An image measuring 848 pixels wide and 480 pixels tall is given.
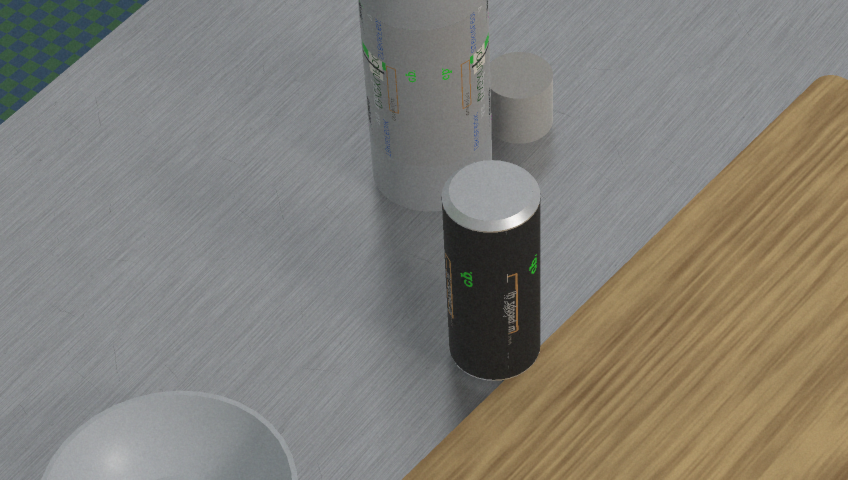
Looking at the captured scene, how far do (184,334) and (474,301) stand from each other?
0.192 metres

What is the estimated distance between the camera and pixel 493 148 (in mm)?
1306

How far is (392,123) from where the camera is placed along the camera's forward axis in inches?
48.19

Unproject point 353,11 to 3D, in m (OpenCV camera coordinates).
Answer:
(-0.048, -0.157, 1.402)

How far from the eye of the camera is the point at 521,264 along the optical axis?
43.54 inches

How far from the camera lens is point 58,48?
2645 millimetres

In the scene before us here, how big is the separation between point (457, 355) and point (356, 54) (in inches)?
11.17

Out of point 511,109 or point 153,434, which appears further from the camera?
point 511,109

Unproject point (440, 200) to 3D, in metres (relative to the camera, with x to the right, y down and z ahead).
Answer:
(0.010, -0.024, 1.264)

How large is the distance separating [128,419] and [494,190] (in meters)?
0.240

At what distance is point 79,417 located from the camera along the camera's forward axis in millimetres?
1173

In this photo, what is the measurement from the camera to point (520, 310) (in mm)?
1133

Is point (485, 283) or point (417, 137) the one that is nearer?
point (485, 283)

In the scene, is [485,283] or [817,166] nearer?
[485,283]

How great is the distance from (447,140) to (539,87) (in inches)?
3.53

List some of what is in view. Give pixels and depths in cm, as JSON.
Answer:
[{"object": "cylinder", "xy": [521, 97], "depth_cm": 128.0}]

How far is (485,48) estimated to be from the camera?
3.949 feet

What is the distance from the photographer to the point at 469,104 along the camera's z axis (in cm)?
121.7
